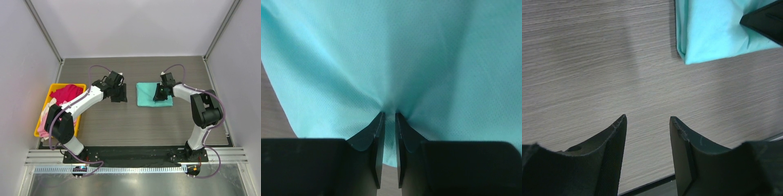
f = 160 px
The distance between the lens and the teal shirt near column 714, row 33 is 24 centimetres.
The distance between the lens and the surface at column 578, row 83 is 22 centimetres.
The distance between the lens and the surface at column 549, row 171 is 4 centimetres.
